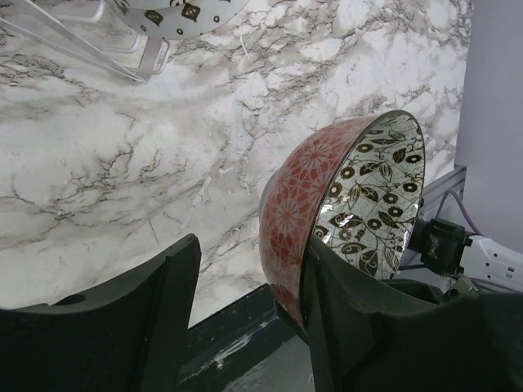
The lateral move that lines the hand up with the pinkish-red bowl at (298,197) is 2.1 cm right.
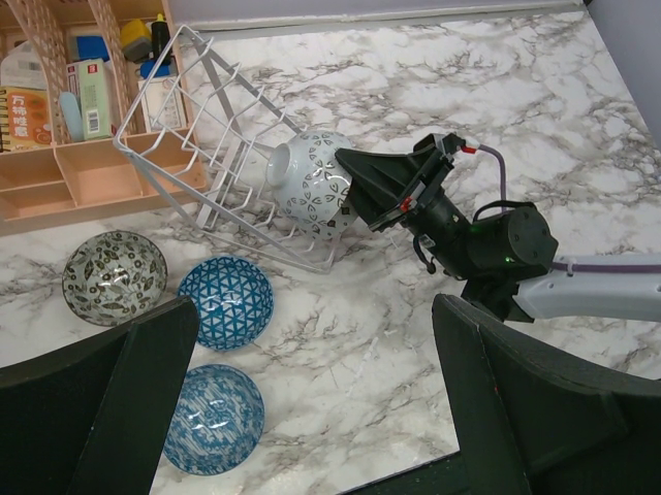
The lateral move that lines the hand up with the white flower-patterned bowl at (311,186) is 1.4 cm left.
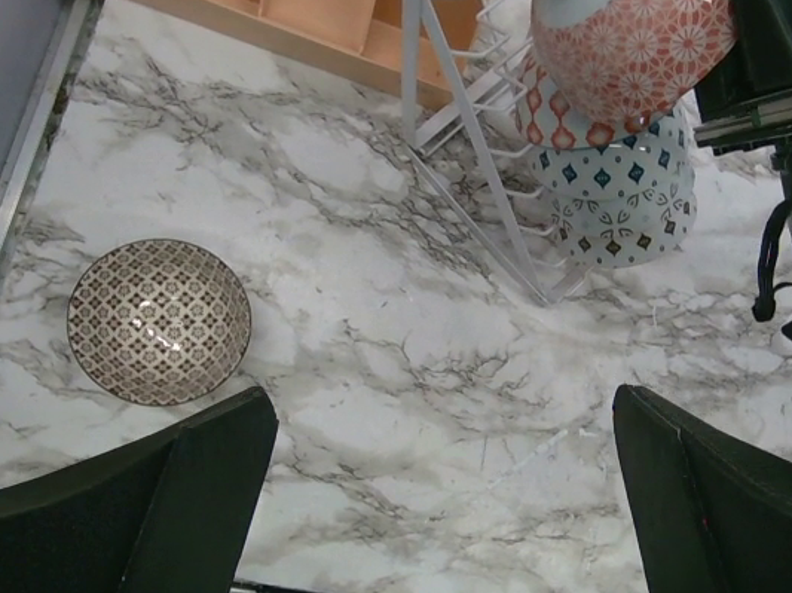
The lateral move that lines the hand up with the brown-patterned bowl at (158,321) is 23.0 cm left.
